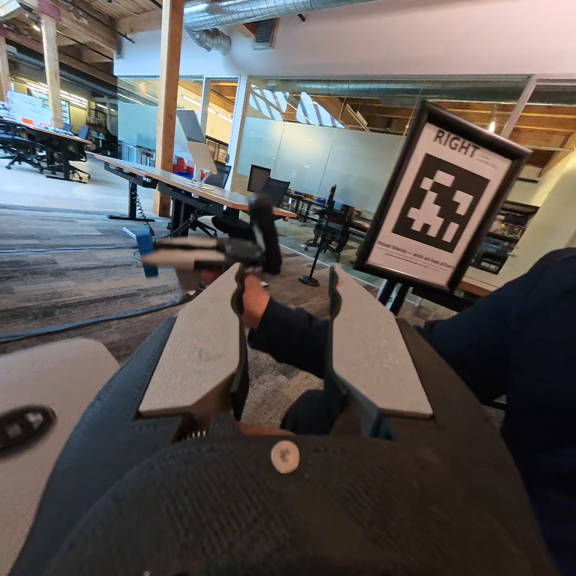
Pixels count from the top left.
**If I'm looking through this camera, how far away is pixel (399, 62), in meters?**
2.69

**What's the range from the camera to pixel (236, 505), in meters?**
0.04

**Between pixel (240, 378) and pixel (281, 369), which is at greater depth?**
pixel (281, 369)

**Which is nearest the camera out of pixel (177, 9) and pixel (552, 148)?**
pixel (177, 9)

